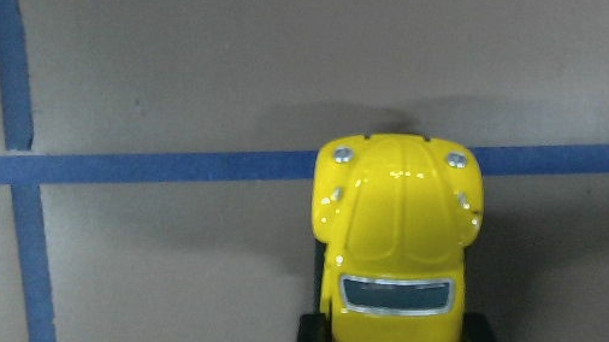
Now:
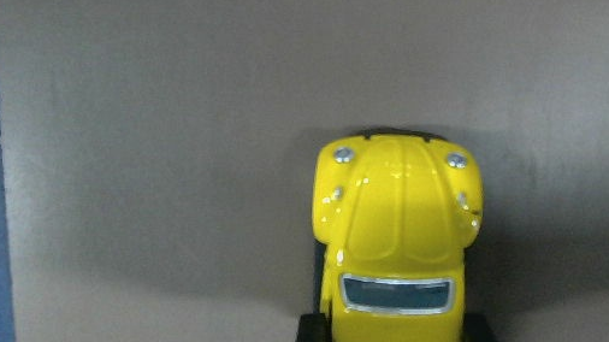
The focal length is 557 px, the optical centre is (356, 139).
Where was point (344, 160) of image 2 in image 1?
moved
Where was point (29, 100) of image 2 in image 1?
[75, 286]
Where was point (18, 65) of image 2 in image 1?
[65, 258]
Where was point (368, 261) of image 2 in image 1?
moved
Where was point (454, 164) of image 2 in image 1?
moved
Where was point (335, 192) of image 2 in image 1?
moved
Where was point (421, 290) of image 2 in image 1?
moved
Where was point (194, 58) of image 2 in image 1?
[212, 247]
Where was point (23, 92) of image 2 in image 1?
[70, 279]
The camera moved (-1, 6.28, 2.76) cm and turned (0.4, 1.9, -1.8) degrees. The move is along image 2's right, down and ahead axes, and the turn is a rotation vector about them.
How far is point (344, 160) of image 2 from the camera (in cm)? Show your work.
Same point in image 1: it moved, so can't triangulate
Estimated depth ~ 15.5 cm
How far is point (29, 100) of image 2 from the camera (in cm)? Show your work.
Same point in image 1: (75, 286)
Lens distortion: small
Corrected for the turn = (75, 286) rotated by (-0.4, -1.9, 1.8) degrees = (46, 283)
Disparity in y = 283 - 100 = 183 px
Pixels from centre = 283 - 139 = 144 px
Depth = (focal length * move down - pixels from centre * move ahead) / disparity = (557 * 6.28 - 144 * 2.76) / 183 = (3497.96 - 397.44) / 183 = 3100.52 / 183 = 16.9 cm
